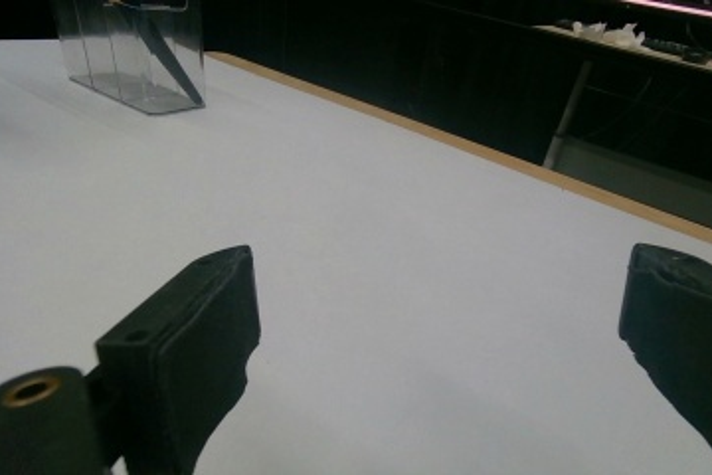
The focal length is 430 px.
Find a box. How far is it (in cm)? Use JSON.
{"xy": [131, 54], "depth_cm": 35.5}
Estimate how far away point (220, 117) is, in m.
0.401
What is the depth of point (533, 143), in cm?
168.6
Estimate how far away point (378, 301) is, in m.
0.226
